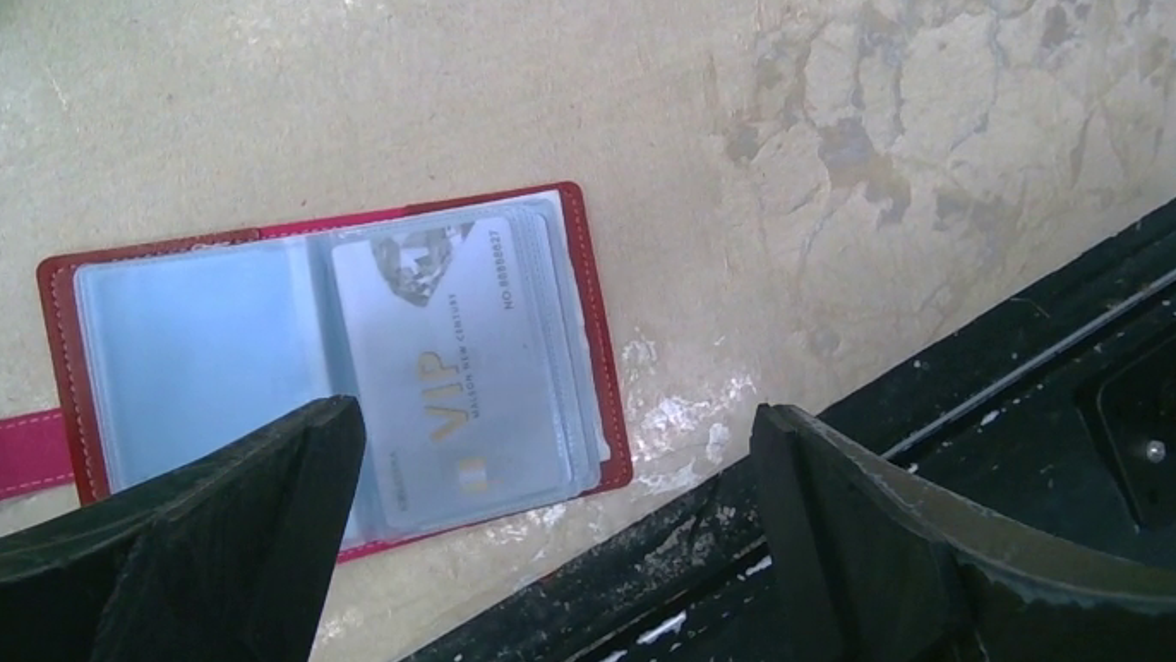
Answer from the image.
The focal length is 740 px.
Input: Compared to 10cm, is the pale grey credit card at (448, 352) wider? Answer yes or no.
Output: no
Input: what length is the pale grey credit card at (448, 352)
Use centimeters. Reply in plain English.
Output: 9.3cm or so.
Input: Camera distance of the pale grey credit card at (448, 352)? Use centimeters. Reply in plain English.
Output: Maybe 22.4cm.
